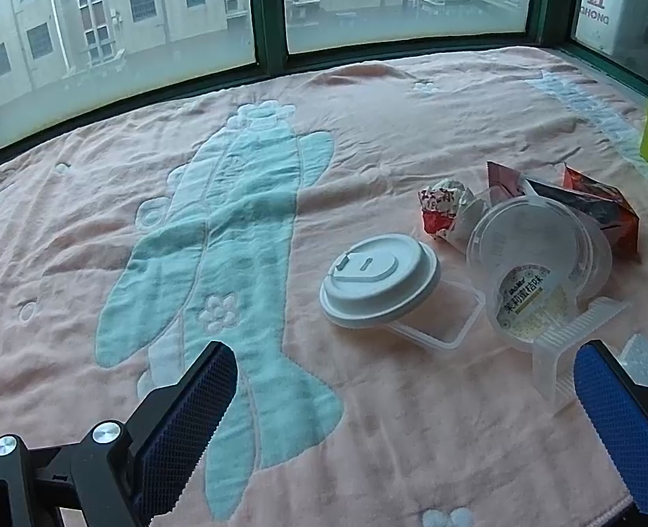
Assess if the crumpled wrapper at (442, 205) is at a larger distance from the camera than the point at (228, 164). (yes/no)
no

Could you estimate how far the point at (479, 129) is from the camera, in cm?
49.8 cm

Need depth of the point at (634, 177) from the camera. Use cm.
39.9 cm

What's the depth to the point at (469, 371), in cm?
27.2 cm

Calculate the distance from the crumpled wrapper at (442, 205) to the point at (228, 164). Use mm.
279 mm

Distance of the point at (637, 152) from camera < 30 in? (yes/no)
yes

